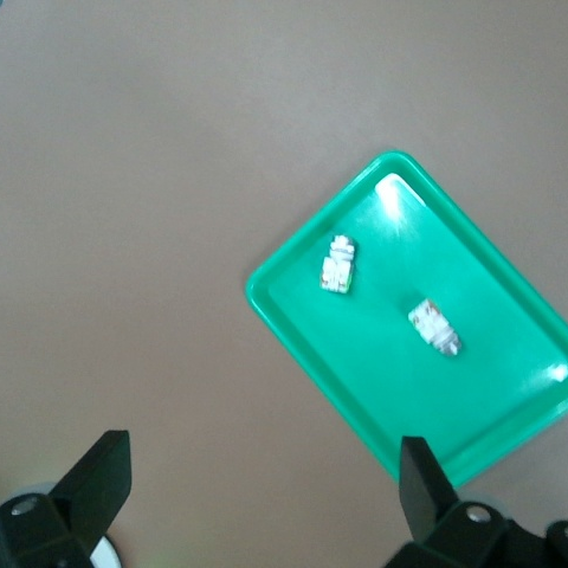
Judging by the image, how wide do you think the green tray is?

0.339m

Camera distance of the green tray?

0.508m

